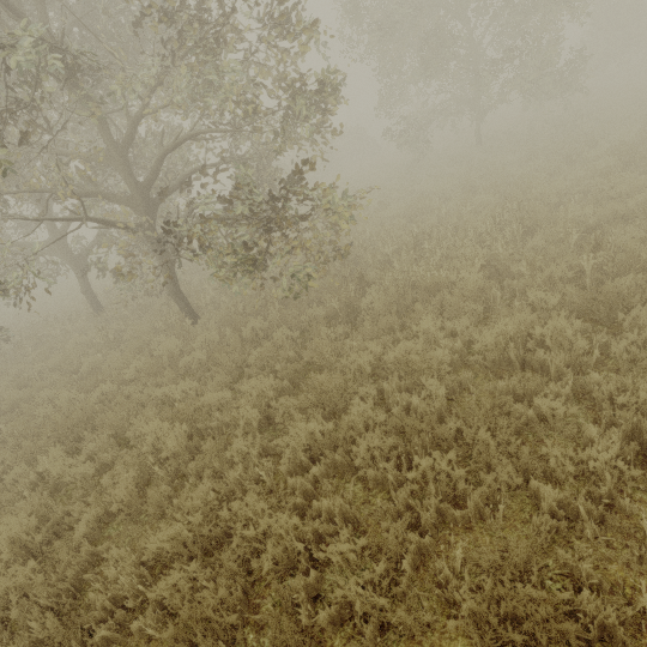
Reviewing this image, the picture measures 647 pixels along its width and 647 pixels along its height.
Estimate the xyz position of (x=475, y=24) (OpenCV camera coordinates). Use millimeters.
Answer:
(6215, -12243, 16796)

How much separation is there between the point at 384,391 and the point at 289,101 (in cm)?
592

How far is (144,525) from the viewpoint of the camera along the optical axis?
16.2 feet

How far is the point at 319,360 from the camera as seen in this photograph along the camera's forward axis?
6.35m

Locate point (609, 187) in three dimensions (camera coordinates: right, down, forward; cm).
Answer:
(637, -300, 898)

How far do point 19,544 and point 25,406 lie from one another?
485 cm

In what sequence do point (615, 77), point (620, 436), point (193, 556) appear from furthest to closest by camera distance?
point (615, 77) → point (193, 556) → point (620, 436)

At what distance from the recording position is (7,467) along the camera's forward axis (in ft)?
22.9

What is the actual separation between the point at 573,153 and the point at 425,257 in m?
7.70

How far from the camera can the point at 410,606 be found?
9.94 ft

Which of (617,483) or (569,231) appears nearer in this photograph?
(617,483)

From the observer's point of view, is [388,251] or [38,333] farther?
[38,333]

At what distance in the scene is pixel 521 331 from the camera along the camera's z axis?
548 centimetres

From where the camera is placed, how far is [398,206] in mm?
14424

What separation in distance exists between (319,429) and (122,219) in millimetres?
10275

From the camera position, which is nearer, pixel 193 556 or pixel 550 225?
pixel 193 556

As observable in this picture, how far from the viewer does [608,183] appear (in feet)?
29.2

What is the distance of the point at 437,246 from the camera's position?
8683mm

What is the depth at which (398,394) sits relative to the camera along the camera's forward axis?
17.2ft

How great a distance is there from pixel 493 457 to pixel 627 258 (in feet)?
14.1

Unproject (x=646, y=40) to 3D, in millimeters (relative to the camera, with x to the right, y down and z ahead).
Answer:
(18325, -16011, 23451)

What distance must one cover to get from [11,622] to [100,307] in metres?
11.9

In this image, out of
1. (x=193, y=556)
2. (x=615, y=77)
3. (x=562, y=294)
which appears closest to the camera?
(x=193, y=556)
